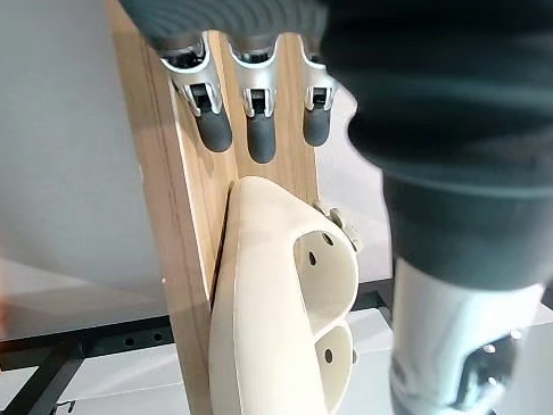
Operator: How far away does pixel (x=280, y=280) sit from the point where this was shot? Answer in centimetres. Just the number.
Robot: 12.9
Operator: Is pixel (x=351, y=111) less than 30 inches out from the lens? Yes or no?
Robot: Yes.
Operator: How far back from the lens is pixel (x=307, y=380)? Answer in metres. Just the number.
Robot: 0.108
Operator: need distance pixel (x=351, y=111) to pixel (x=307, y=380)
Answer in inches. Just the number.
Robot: 11.9
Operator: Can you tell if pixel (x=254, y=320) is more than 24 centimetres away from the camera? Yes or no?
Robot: No.
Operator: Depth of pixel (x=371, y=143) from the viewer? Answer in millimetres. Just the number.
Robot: 64
